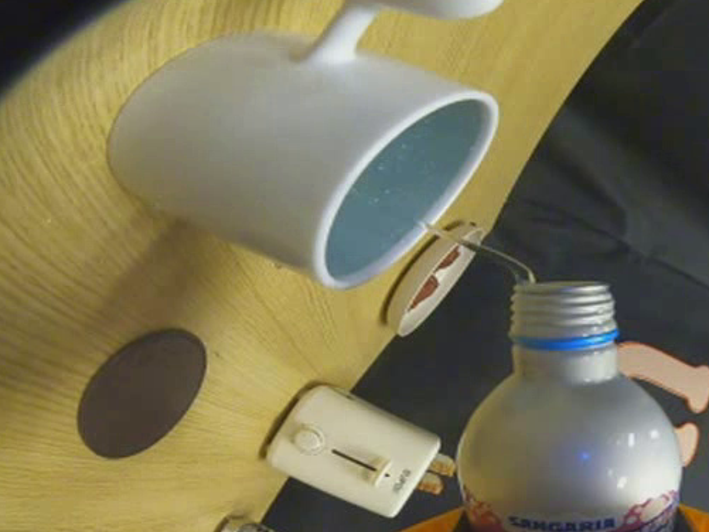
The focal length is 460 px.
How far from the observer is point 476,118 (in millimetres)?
84

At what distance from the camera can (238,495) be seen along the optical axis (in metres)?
0.483

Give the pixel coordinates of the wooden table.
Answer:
(26, 261)

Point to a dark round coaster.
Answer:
[140,392]

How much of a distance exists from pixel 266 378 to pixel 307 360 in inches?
2.87

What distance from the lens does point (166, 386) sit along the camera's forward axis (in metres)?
0.241

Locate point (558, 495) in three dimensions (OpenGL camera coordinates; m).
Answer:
(0.042, -0.059, -0.084)

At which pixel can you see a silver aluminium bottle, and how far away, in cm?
(571, 459), 8.5 cm

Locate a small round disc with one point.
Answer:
[430, 278]

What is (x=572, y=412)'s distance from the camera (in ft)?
0.300

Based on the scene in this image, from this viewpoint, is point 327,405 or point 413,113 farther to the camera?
point 327,405

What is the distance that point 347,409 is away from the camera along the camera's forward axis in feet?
1.572

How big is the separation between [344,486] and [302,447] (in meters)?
0.063

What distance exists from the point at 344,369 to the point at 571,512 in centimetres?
53.1

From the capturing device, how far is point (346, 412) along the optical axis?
47.5 centimetres

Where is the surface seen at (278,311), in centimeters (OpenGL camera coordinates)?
(-5.6, -3.5, -33.5)

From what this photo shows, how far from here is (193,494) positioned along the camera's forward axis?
359mm

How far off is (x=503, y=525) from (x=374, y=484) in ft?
1.229

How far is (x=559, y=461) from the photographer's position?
86 mm

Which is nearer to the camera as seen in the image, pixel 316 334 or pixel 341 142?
pixel 341 142

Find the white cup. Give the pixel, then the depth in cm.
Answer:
[295,154], 6.8 cm
